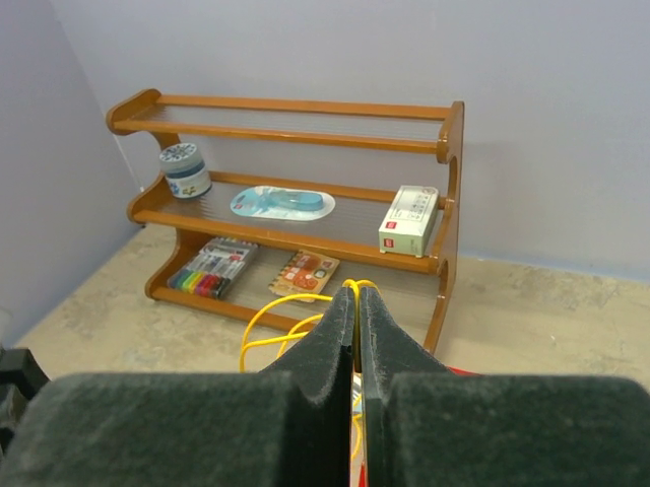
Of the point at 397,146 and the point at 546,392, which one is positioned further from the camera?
the point at 397,146

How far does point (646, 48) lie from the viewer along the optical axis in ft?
1.535

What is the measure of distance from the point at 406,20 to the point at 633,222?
0.427 meters

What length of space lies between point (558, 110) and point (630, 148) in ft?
0.351

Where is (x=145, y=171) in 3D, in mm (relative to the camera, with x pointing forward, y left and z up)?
(974, 379, 152)

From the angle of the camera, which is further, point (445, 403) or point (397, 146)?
point (397, 146)

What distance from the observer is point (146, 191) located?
734 millimetres

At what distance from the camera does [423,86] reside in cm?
60.0

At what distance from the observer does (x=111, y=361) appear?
0.701m

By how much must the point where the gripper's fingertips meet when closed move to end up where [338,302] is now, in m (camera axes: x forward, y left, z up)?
(-0.024, 0.007, 0.001)

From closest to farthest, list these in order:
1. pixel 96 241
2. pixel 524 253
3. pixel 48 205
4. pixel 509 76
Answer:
pixel 509 76 < pixel 524 253 < pixel 48 205 < pixel 96 241

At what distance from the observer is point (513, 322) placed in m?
0.628

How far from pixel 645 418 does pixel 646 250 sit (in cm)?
74.3

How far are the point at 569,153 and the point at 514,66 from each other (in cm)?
14.4

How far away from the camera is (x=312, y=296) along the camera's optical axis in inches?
27.41

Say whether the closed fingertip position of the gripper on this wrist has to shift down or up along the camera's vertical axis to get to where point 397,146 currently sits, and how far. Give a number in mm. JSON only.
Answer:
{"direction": "up", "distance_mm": 125}

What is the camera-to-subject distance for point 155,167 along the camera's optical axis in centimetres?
95.4

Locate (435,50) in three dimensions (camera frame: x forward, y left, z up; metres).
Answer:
(0.562, -0.143, 0.250)

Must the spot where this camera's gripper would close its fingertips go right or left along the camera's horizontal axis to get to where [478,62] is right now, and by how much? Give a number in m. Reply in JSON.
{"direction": "right", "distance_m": 0.186}

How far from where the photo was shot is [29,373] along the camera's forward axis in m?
0.287

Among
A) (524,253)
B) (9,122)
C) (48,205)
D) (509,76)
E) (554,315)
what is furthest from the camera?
(48,205)

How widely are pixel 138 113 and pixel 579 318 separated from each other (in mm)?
721

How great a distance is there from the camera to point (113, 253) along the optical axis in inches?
38.51

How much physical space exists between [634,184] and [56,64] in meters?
0.952

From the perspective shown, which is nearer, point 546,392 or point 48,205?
point 546,392

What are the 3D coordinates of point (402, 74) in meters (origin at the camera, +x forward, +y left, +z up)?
(0.600, -0.107, 0.232)

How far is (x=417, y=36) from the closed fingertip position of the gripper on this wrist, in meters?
0.511
